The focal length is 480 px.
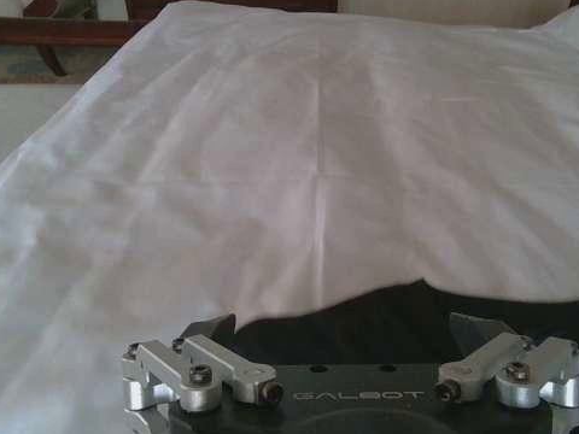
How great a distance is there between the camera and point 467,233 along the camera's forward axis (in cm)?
48.2

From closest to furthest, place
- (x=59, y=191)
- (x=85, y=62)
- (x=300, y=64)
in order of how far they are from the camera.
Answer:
(x=59, y=191), (x=300, y=64), (x=85, y=62)

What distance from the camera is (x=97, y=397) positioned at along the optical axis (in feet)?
1.065

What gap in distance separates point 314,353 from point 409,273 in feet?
0.463

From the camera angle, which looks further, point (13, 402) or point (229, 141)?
point (229, 141)

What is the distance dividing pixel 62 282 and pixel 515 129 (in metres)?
0.616

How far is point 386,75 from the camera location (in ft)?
2.753

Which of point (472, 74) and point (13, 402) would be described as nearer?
point (13, 402)

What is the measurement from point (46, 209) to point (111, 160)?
0.377 feet

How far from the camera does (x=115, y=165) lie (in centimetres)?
58.6

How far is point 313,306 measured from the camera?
1.280 feet

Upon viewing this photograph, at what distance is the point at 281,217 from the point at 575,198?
345mm

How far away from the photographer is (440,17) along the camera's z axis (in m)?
2.942

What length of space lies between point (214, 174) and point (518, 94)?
0.557 meters

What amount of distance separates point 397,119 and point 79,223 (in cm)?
44.9

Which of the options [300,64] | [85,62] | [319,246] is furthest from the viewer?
[85,62]

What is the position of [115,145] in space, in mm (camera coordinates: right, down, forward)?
(-226, -94, 632)

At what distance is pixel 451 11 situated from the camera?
293.2cm

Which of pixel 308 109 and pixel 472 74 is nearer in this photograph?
pixel 308 109

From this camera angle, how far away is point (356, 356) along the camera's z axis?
0.332 metres

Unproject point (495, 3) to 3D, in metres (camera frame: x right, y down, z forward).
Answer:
(1.297, -1.353, 2.903)

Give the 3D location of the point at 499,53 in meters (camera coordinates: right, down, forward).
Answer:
(0.455, -0.353, 0.995)

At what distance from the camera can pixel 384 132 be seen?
664 mm
